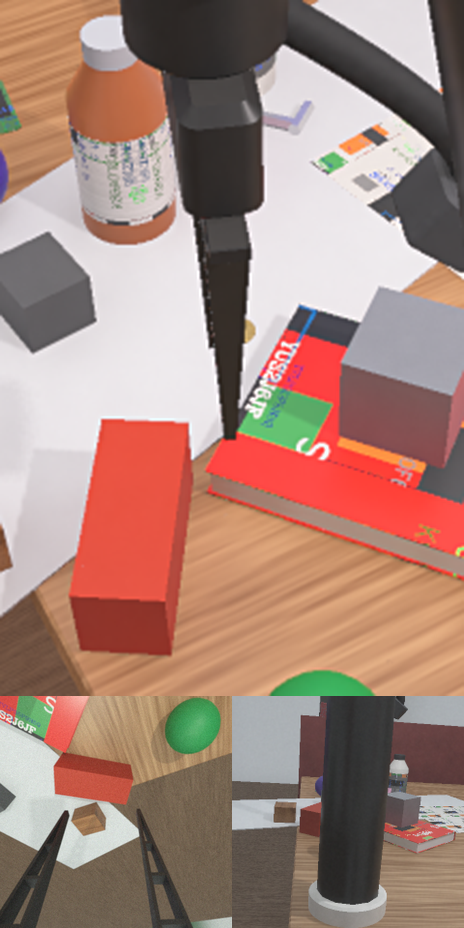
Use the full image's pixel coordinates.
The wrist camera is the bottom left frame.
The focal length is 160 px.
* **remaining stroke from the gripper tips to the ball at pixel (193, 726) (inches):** 3
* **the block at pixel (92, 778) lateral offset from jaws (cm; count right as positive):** -2
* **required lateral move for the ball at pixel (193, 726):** right
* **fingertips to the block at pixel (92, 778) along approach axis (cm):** 9
